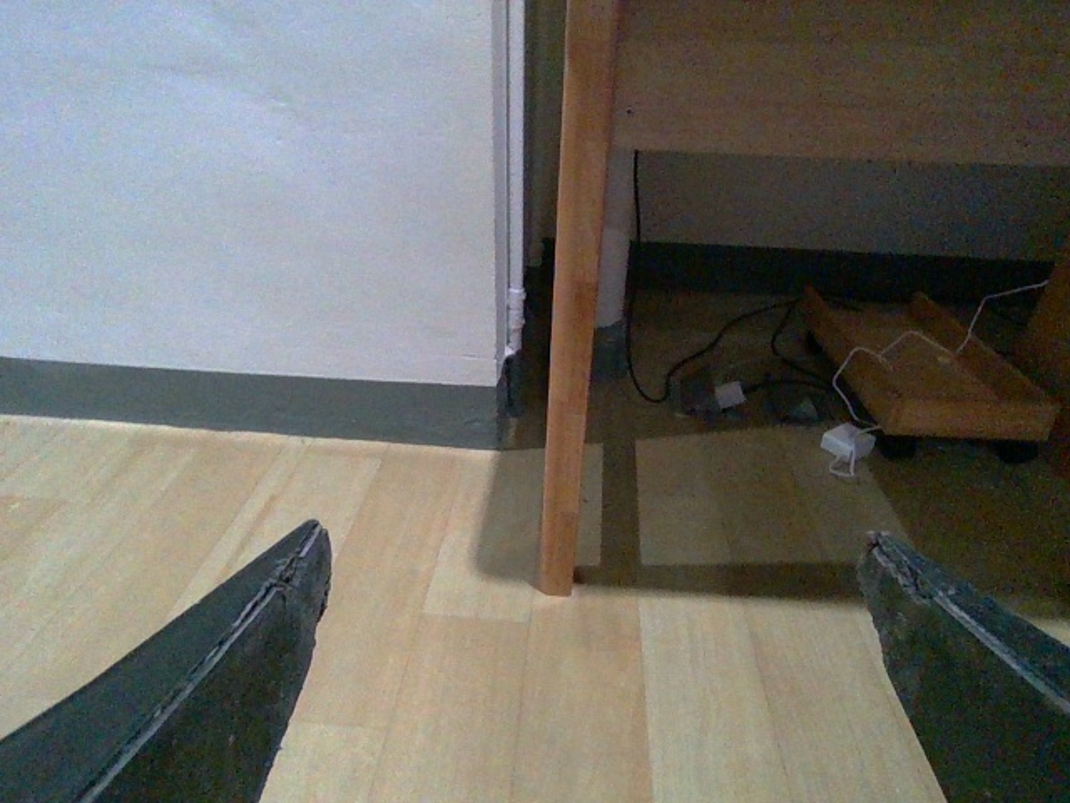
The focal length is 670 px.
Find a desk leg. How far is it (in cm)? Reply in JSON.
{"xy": [570, 405], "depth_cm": 61.8}
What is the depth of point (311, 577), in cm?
9.3
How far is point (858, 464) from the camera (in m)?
1.016
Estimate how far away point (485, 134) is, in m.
0.780
